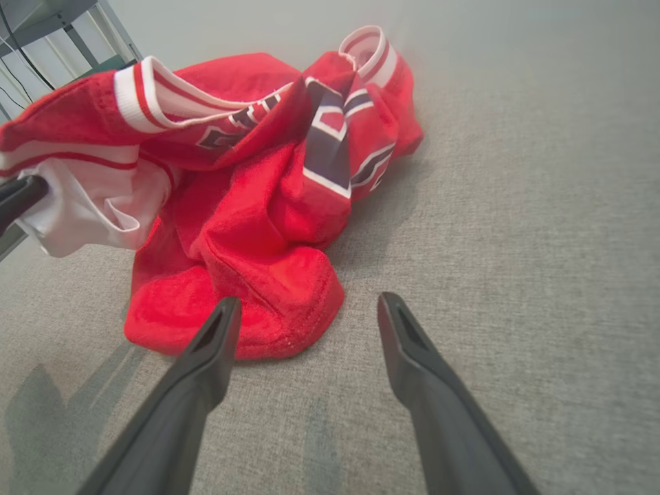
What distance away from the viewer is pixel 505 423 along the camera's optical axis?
0.336 ft

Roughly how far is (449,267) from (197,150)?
5.02 inches

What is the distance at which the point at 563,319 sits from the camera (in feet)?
0.380

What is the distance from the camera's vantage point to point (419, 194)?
0.602 ft

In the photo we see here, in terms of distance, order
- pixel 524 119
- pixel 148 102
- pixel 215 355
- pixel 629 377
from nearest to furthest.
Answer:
pixel 215 355, pixel 629 377, pixel 148 102, pixel 524 119

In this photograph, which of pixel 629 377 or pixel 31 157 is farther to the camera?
pixel 31 157

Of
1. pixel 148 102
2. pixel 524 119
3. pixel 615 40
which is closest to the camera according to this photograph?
pixel 148 102

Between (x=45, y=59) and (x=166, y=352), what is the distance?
2746 mm

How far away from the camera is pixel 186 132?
15.5 cm

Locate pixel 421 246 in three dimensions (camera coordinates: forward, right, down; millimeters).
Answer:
(159, 41, 0)

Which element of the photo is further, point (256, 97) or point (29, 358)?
point (29, 358)

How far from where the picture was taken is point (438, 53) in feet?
1.100

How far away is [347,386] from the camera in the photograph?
0.127 meters

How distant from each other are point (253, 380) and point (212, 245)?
0.062 m

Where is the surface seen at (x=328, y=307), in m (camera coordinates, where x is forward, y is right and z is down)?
(0.141, -0.001, 0.025)

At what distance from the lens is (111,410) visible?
0.166 m

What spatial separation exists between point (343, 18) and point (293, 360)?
2.180ft

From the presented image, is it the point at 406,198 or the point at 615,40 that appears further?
the point at 615,40

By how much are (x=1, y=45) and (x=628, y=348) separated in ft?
5.064

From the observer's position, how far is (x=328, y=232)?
0.148m

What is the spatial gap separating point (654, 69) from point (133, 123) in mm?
271

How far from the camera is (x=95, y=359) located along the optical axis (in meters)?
0.197

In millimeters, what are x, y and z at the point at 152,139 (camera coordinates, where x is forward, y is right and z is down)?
(159, -84, -51)
